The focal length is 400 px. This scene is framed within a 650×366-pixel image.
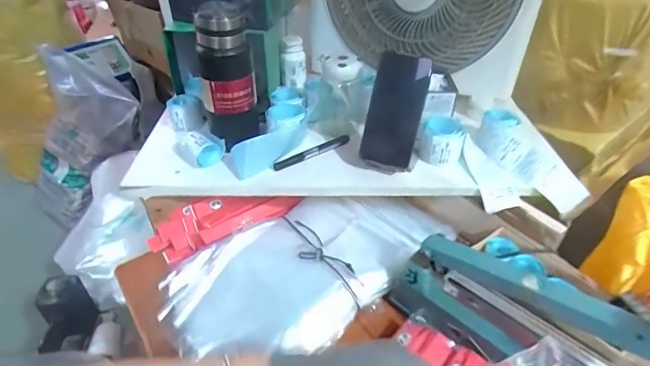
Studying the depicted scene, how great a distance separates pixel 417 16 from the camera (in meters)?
0.685

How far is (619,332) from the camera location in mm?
380

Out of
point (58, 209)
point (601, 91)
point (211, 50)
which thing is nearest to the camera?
point (211, 50)

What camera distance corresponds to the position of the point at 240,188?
600mm

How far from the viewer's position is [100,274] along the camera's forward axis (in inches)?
33.31

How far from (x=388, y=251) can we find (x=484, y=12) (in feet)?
1.380

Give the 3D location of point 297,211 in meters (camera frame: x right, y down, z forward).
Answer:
(-0.044, 0.045, 0.646)

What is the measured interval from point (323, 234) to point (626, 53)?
60.6 centimetres

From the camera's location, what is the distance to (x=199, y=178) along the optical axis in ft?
2.017

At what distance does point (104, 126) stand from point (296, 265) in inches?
40.28

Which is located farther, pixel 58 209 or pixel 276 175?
pixel 58 209

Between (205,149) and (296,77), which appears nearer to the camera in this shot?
(205,149)

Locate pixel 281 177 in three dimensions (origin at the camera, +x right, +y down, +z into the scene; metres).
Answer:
(-0.068, -0.009, 0.623)

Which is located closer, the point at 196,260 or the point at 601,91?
the point at 196,260

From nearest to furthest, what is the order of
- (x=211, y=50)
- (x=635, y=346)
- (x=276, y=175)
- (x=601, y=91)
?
(x=635, y=346)
(x=211, y=50)
(x=276, y=175)
(x=601, y=91)

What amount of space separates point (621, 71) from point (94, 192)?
4.231ft

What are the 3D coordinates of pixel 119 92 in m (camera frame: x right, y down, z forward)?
(-0.700, -0.306, 1.368)

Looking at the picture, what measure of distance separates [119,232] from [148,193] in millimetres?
408

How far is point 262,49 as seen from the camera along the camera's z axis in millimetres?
653

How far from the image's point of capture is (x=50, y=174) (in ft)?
4.402

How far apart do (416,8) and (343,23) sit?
0.156 m

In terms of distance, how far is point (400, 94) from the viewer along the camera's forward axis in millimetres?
567

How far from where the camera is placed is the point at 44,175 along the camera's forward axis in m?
1.377
